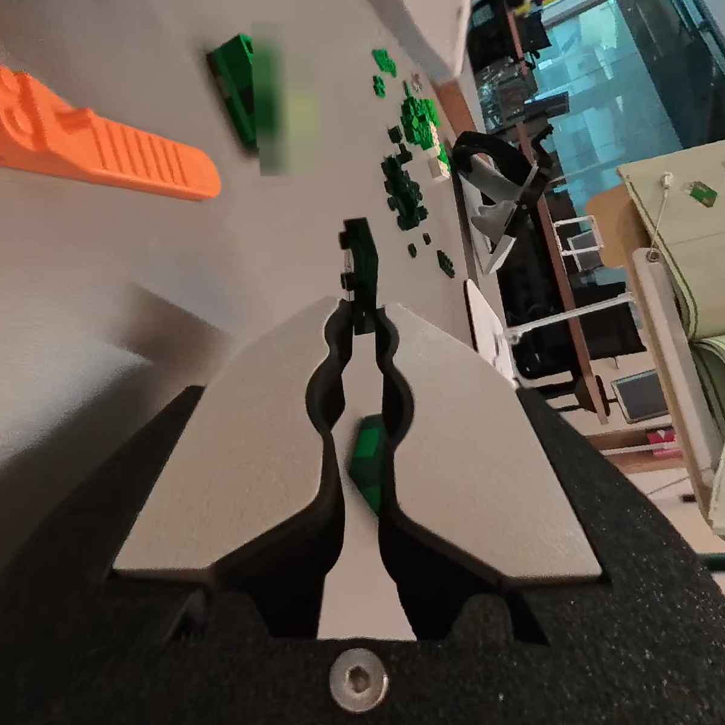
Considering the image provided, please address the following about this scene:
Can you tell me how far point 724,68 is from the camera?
4.104m

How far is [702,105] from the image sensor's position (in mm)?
4115

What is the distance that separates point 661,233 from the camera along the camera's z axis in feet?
1.442

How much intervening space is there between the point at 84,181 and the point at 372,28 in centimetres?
38.0

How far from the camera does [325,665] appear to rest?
0.170 feet

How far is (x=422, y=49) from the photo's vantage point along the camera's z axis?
112 mm

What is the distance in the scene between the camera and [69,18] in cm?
12.2

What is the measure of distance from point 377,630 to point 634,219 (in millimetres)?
445

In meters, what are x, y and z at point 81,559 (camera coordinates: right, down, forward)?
(-0.037, 0.026, 0.065)

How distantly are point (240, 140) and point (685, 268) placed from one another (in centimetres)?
40.7

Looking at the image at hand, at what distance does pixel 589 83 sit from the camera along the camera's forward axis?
4.721 meters

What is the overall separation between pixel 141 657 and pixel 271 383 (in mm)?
51

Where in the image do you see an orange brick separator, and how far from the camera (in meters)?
[77, 133], 0.107 meters

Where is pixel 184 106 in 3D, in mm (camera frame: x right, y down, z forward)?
(-59, -85, 156)

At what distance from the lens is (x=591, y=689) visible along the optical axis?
0.166 ft
